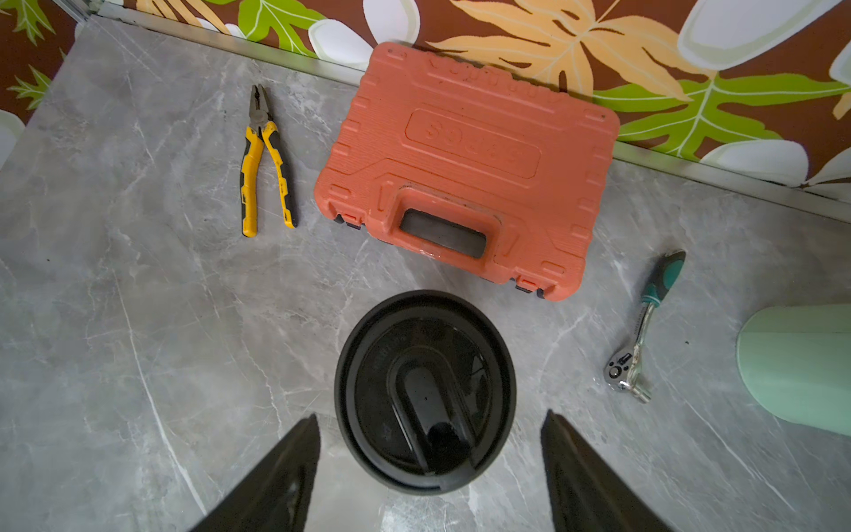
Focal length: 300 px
- whats the distance to the black lid at (423, 386) from the gripper fingers
Report lengths in cm. Roughly is fine. Leave out the unit.
= 4
